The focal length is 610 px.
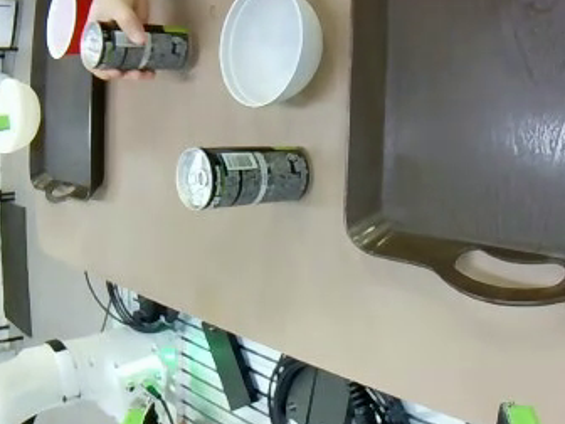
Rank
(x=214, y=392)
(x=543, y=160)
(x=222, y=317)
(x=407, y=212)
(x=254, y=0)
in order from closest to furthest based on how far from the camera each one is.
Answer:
(x=543, y=160) → (x=407, y=212) → (x=254, y=0) → (x=222, y=317) → (x=214, y=392)

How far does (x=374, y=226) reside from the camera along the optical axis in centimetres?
49.4

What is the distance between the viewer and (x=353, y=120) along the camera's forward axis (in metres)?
0.484

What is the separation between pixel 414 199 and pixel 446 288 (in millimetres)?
74

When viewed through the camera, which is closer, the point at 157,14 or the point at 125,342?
the point at 157,14

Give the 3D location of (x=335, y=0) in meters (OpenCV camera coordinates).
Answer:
(0.046, -0.190, 0.526)

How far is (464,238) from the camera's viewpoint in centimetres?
44.0

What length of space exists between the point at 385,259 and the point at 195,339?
57.4 centimetres

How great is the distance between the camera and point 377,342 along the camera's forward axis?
20.29 inches

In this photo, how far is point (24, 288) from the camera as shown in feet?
13.575

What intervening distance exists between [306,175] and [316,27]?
135mm

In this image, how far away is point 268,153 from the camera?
0.529 m

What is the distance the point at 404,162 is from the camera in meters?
0.477

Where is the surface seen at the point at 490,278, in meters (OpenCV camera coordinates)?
(0.147, 0.046, 0.414)

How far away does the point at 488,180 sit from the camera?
1.382 ft

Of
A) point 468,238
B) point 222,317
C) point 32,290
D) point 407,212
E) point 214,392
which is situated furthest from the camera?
point 32,290

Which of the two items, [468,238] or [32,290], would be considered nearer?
[468,238]

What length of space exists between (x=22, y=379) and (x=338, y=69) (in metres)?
0.717

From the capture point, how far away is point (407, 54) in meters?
0.466

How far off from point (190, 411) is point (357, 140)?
2.348 feet

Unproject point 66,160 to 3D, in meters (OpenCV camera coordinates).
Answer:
(-0.364, -0.089, 0.987)

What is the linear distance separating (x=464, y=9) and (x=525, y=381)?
0.910 feet

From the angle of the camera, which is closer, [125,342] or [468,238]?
[468,238]
